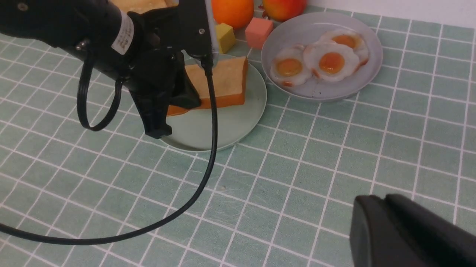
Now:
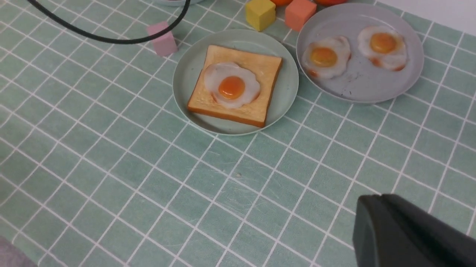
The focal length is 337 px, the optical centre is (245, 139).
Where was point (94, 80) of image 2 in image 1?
[72, 126]
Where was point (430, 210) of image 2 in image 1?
[415, 185]
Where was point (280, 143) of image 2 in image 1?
[258, 150]
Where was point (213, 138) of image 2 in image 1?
[193, 158]
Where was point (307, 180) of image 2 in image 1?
[290, 180]
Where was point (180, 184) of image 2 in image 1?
[167, 207]
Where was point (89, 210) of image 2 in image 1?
[79, 251]
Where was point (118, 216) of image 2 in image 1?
[109, 250]
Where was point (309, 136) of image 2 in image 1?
[285, 138]
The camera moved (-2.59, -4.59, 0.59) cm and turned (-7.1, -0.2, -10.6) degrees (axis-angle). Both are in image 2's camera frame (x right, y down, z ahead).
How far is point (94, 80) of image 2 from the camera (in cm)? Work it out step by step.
Same point in image 1: (72, 126)
Lens distortion: small
Corrected for the turn = (72, 126) rotated by (7.1, 0.2, 10.6) degrees = (80, 52)
Disparity in y = 52 - 80 = -28 px
Pixels from centre = 52 - 139 = -87 px
Depth = (focal length · move down - pixels from centre · move ahead) / disparity = (337 · (-4.59) - (-87) · 0.59) / (-28) = (-1546.83 - (-51.33)) / (-28) = -1495.5 / (-28) = 53.4 cm
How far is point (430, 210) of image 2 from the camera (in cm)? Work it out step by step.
Same point in image 1: (415, 185)
Lens distortion: small
Corrected for the turn = (415, 185) rotated by (7.1, 0.2, 10.6) degrees = (407, 173)
Disparity in y = 173 - 210 = -37 px
Pixels from centre = 173 - 139 = 34 px
Depth = (focal length · move down - pixels from centre · move ahead) / disparity = (337 · (-4.59) - 34 · 0.59) / (-37) = (-1546.83 - 20.06) / (-37) = -1566.89 / (-37) = 42.3 cm
